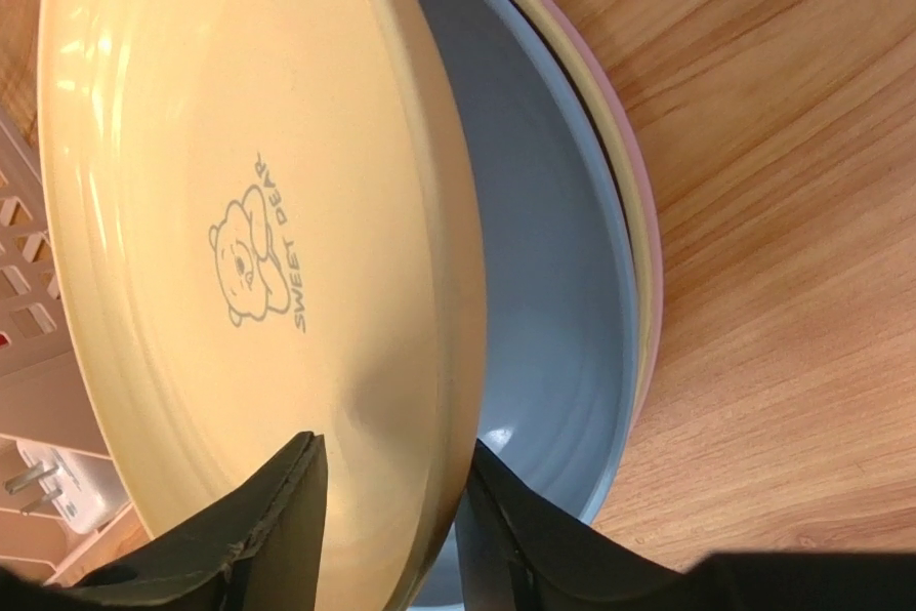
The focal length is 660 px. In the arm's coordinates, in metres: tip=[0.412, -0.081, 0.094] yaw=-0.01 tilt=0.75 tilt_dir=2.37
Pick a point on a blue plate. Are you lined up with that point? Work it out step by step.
Blue plate: at (547, 308)
Going straight down, the gripper lands at: (521, 344)
Error right in the picture: about 0.018 m
Error up in the picture: about 0.022 m
Picture right, in the arm's axes = (cos(yaw), sin(yaw)) = (cos(-0.01), sin(-0.01)) = (1.000, -0.010)
Picture up, in the arm's axes = (-sin(yaw), cos(yaw)) = (0.010, 1.000)
Move = error right * picture right + error up * picture up = 0.018 * (1.000, -0.010) + 0.022 * (0.010, 1.000) = (0.018, 0.022) m
Target = tip + move = (0.412, -0.081) + (0.018, 0.022) = (0.430, -0.059) m
Length of the move = sqrt(0.018^2 + 0.022^2) = 0.028 m
Lined up (within 0.02 m)? 0.028 >= 0.02, so no
